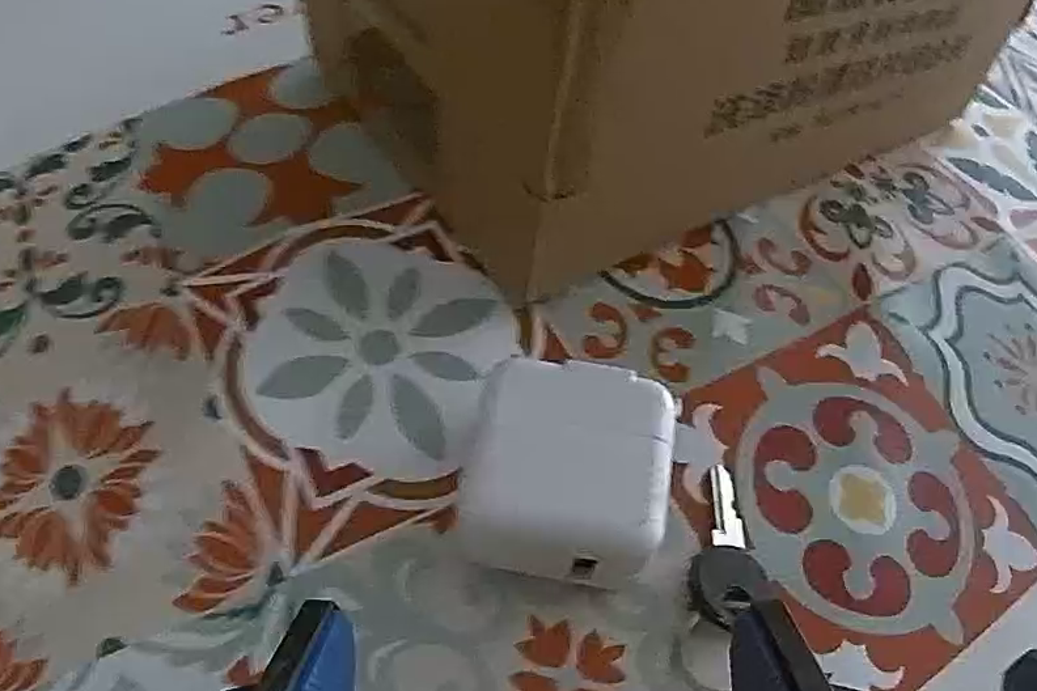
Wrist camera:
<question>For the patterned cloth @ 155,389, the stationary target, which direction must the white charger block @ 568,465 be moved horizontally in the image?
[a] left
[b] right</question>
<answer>[a] left</answer>
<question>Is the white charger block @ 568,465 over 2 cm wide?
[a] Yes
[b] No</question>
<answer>[a] Yes</answer>
